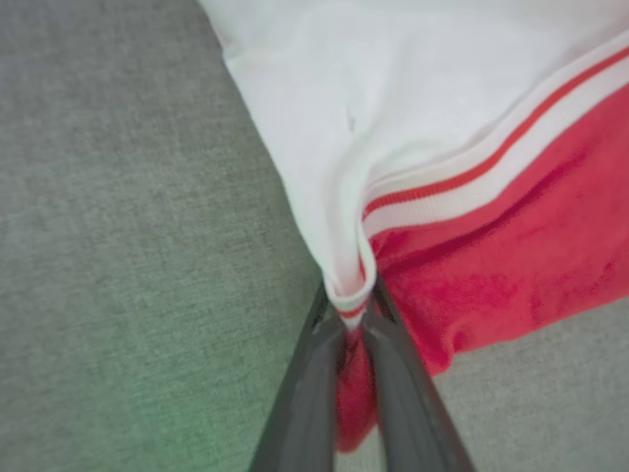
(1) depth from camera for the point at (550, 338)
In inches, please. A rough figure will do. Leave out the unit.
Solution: 5
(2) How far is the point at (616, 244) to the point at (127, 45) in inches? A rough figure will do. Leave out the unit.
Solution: 7
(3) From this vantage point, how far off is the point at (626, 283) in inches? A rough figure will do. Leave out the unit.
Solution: 4
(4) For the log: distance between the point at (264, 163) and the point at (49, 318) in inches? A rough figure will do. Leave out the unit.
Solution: 3
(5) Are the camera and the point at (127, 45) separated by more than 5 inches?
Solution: nope
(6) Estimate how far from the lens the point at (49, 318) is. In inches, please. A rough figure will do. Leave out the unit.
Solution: 4
